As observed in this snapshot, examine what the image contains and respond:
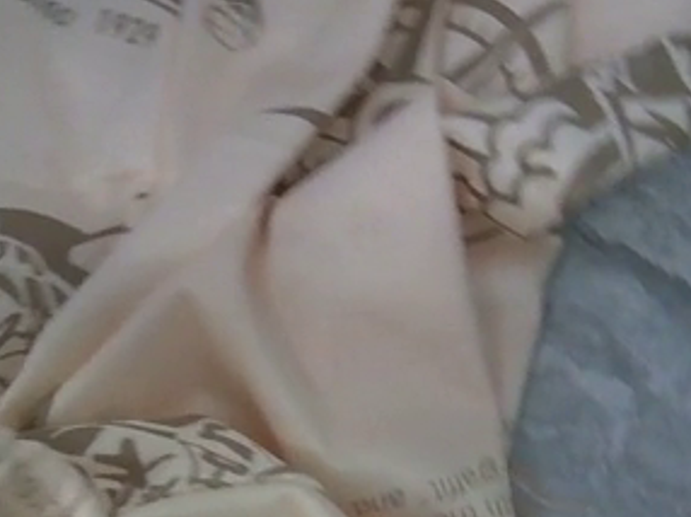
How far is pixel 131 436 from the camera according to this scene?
188 millimetres

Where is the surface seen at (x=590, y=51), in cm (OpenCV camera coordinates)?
(5.6, -4.7, 23.0)

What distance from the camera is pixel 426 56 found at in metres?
0.241

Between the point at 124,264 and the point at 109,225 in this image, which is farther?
the point at 109,225

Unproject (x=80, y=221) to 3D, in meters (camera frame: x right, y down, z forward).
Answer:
(-0.068, -0.010, 0.242)

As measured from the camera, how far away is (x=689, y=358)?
0.203 m

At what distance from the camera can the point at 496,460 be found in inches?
7.67

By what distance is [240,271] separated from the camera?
0.199m

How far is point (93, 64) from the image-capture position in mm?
265

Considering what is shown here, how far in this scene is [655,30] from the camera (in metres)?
0.229

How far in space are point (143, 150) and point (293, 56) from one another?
45mm

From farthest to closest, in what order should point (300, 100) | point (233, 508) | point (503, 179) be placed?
point (300, 100) → point (503, 179) → point (233, 508)

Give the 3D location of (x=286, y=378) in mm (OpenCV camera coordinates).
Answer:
(-12, 24, 190)

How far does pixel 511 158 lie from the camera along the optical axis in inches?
7.64

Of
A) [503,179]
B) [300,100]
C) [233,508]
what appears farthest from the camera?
[300,100]

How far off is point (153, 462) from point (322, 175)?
7.2 centimetres

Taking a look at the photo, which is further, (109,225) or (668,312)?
(109,225)

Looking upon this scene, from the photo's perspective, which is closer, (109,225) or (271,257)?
(271,257)

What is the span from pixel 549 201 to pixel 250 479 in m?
0.080

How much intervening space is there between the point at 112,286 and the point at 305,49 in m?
0.085

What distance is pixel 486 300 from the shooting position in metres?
0.212

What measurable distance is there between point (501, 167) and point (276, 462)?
7.4cm
